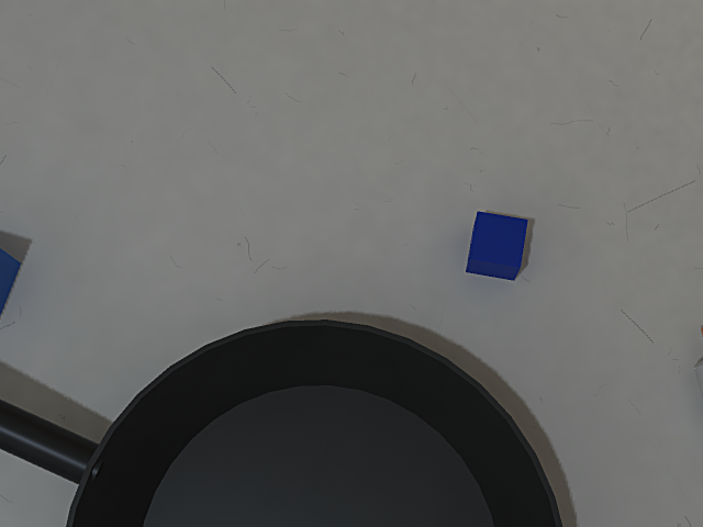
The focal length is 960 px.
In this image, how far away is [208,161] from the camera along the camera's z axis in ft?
1.815

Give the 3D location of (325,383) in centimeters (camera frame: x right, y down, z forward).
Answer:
(-1.4, 6.4, 51.0)

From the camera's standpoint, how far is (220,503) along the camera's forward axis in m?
0.496

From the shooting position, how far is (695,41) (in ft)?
1.840

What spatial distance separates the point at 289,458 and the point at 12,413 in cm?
14.2

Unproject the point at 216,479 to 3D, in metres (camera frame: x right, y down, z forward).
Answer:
(-0.071, 0.113, 0.500)

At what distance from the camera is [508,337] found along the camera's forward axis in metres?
0.518

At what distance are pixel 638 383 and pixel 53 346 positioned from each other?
0.318 m

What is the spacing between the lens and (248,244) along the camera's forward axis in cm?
53.9

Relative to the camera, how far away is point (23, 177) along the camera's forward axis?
0.556 meters

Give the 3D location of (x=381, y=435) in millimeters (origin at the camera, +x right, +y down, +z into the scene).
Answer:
(16, 90, 502)

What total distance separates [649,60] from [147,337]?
32.8cm

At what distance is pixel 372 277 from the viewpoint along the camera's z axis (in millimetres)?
530

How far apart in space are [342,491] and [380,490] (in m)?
0.020

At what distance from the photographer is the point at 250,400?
0.510m

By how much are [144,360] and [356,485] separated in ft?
0.442

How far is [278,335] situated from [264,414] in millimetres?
52

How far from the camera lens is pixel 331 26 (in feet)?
1.882
